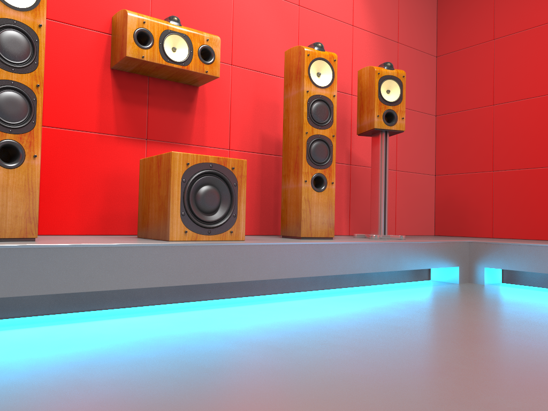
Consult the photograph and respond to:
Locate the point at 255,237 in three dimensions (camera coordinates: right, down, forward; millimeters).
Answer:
(-101, 174, 2594)

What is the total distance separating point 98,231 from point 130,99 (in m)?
0.69

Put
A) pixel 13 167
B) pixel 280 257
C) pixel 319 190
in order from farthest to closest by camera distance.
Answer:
pixel 319 190 → pixel 280 257 → pixel 13 167

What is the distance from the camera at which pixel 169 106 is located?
2548mm

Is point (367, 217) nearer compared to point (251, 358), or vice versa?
point (251, 358)

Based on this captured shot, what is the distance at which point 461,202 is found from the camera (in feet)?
12.3

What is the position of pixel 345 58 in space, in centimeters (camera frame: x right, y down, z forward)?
(50, -104, 335)

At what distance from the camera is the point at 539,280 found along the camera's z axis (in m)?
2.69

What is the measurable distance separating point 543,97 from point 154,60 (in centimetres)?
264

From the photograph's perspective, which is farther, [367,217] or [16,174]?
[367,217]

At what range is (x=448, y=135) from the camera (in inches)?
152

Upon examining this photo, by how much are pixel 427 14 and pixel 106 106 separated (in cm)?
284

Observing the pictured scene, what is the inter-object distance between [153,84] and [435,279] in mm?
1985

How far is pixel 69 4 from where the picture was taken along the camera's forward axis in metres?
2.25

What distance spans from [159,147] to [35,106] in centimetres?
87

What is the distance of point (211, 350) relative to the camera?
1237mm

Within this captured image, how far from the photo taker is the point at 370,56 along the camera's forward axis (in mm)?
3498

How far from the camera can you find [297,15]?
3.09 metres

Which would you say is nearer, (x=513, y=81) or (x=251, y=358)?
(x=251, y=358)

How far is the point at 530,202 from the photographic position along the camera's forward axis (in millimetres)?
3331

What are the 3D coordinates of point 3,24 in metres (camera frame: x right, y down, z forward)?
(-0.91, -0.61, 1.60)

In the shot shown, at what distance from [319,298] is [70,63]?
1.60 metres

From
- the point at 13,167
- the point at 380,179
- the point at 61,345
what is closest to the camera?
the point at 61,345
